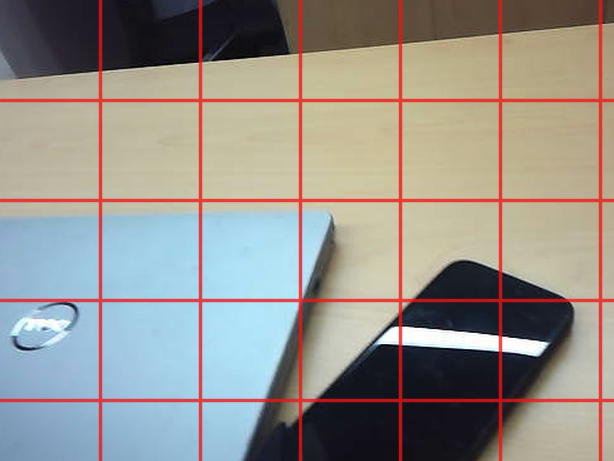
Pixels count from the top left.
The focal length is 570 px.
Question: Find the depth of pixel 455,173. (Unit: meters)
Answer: 0.444 metres.

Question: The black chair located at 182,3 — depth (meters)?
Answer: 2.428 metres.

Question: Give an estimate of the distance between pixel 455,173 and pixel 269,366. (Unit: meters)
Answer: 0.228 metres.

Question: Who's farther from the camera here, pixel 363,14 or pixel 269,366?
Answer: Pixel 363,14.

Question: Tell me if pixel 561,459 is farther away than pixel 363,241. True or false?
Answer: False.

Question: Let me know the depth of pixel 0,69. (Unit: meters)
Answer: 2.147 metres.

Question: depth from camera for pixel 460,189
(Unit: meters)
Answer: 0.425 metres.

